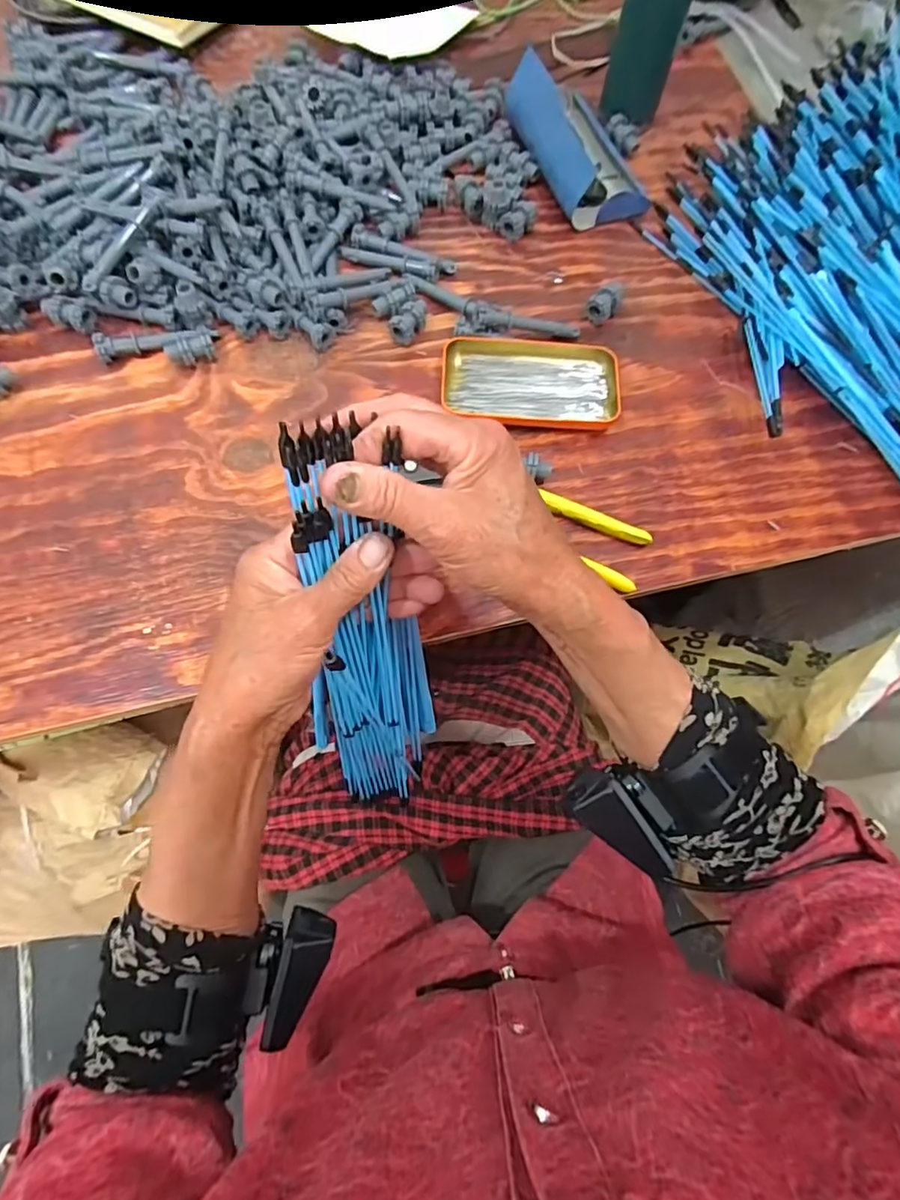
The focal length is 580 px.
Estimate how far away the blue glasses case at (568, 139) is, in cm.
55.5
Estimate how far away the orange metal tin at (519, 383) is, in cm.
48.5
